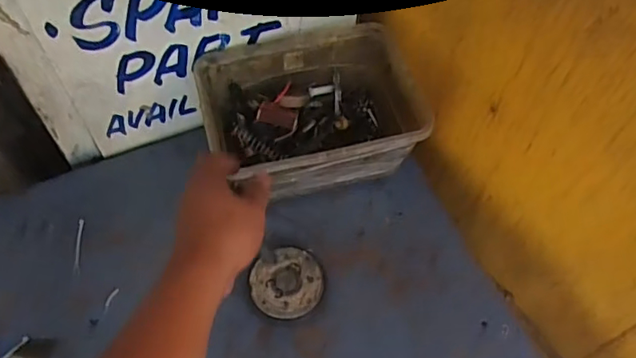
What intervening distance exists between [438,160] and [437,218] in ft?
0.421

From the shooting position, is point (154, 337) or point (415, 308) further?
point (415, 308)

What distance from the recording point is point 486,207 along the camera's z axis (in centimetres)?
81.4

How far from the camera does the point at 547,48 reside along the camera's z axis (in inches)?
22.23

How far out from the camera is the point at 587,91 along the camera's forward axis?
545 mm

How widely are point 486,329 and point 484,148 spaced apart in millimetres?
238

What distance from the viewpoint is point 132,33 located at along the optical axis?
2.129 feet

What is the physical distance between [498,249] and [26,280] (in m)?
0.654

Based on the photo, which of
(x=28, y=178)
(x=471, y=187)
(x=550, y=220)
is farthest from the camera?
(x=28, y=178)

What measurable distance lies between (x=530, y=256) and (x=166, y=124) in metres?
0.555

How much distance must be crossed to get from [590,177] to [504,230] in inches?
8.37

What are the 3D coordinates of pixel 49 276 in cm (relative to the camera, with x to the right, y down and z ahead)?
(-33.2, 12.1, 68.0)

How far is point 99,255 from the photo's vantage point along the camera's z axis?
714mm

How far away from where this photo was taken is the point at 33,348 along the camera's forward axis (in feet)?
2.097

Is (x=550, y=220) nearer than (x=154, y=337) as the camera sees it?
No

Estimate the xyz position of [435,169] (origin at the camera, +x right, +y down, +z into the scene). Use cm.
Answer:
(18.6, -1.6, 87.1)

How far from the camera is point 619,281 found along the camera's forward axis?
0.653 metres

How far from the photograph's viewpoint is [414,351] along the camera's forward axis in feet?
2.091

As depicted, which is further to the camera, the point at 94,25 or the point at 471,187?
the point at 471,187

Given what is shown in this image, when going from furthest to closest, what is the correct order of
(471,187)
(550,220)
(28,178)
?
1. (28,178)
2. (471,187)
3. (550,220)

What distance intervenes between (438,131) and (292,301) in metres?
0.341

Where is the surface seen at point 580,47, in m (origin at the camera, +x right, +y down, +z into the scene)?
(0.252, -0.126, 0.528)

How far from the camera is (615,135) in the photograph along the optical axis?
1.791ft
